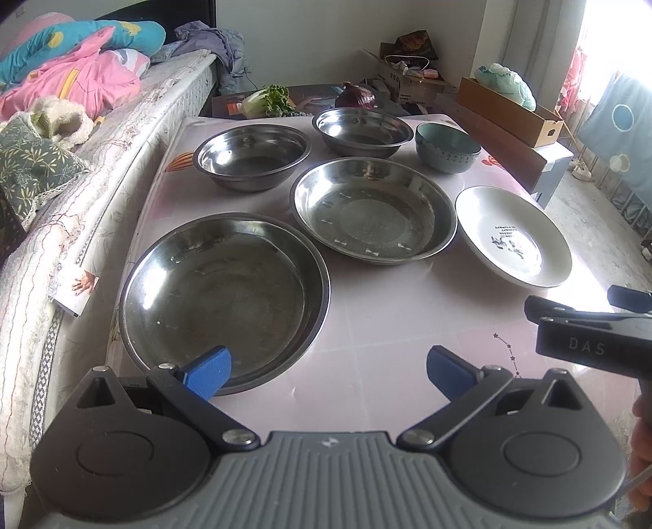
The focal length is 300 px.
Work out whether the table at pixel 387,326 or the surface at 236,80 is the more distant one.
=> The surface at 236,80 lies farther out.
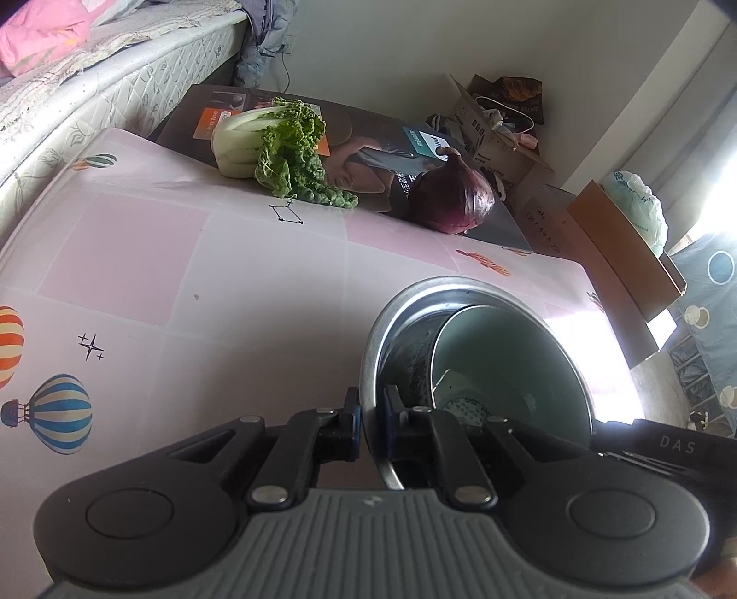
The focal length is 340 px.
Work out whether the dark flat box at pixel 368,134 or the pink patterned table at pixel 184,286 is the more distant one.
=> The dark flat box lies farther out.
